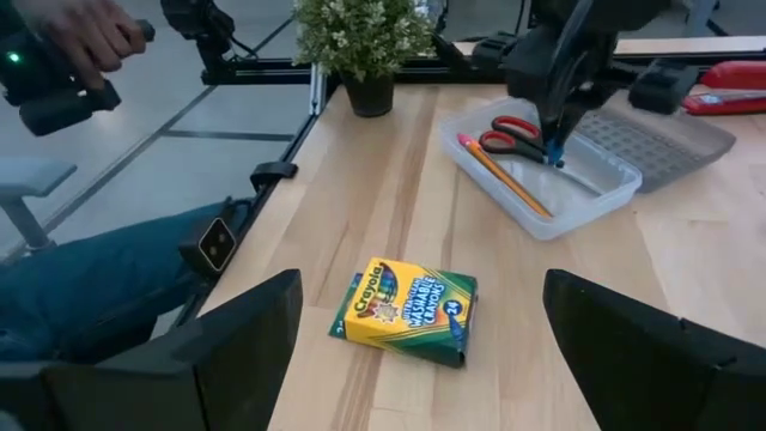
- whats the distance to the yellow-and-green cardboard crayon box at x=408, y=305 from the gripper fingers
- 21.9 centimeters
